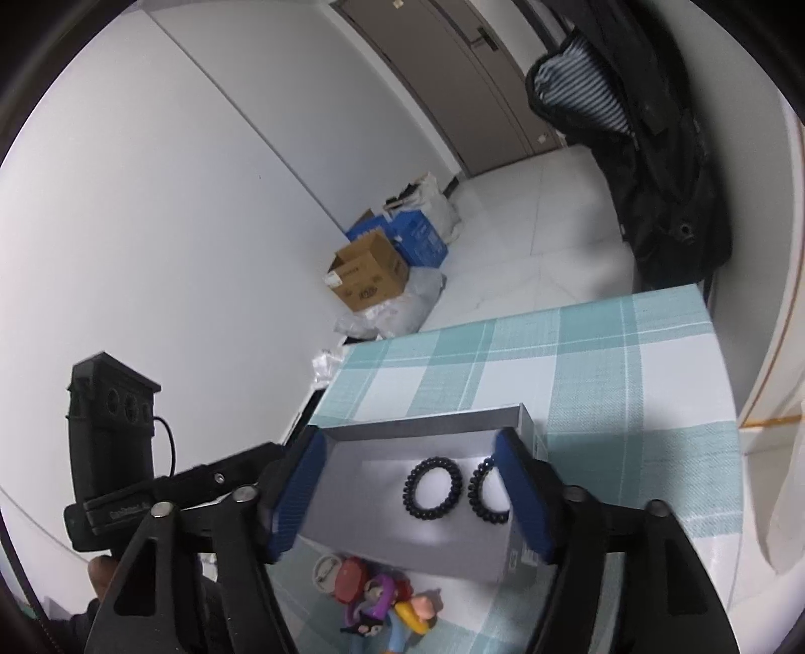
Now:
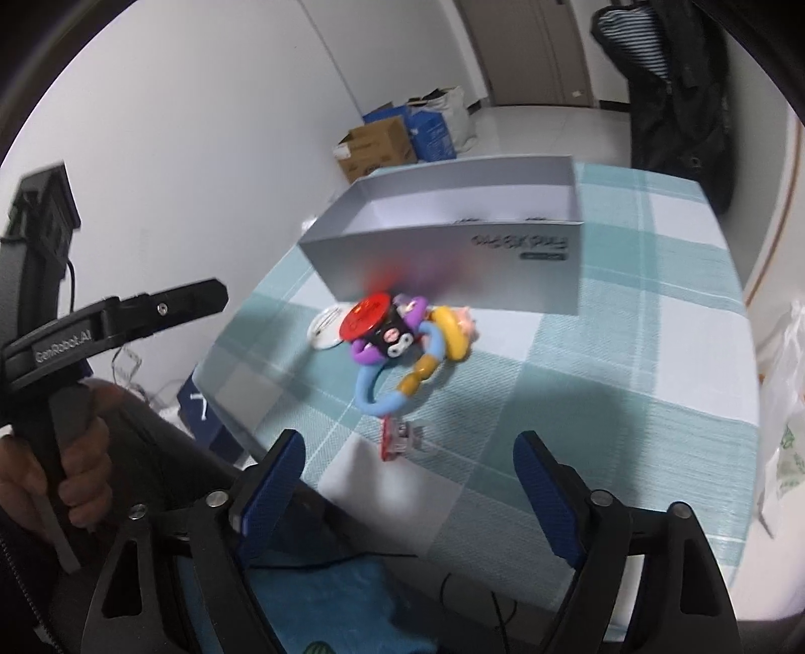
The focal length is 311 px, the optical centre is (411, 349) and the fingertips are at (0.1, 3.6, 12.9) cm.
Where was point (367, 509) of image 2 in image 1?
out of view
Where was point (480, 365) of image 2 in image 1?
[443, 633]
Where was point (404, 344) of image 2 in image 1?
[375, 631]
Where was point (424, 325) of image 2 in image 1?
[389, 617]
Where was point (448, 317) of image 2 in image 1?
[407, 611]
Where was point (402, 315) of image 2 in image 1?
[370, 607]
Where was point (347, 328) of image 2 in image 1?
[339, 588]
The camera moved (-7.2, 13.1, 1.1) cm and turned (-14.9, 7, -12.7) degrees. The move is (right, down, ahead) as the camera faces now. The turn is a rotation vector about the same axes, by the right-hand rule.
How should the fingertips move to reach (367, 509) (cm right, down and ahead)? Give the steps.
Match in image 1: out of view, so can't triangulate
Estimated depth ~ 13.9 cm
Right of the camera ~ -2.2 cm
Down from the camera ~ 8.0 cm
Offset = (right, down, depth) - fingertips = (-2.2, 8.0, 13.9) - (0.1, 3.6, 12.9) = (-2.3, 4.4, 1.0) cm
Between the fingers? no
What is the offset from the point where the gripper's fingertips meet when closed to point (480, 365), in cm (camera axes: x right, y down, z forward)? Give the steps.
Match in image 1: (443, 633)
Lens distortion: too large to triangulate
Estimated depth ~ 16.7 cm
Right of the camera = (x - centre x) * depth / focal length = (480 - 411) * 16.7 / 311 = 3.7 cm
Down from the camera = (y - centre y) * depth / focal length = (365 - 349) * 16.7 / 311 = 0.9 cm
Offset = (right, down, depth) - fingertips = (3.7, 0.9, 16.7) - (0.1, 3.6, 12.9) = (3.6, -2.7, 3.8) cm
Between the fingers? no
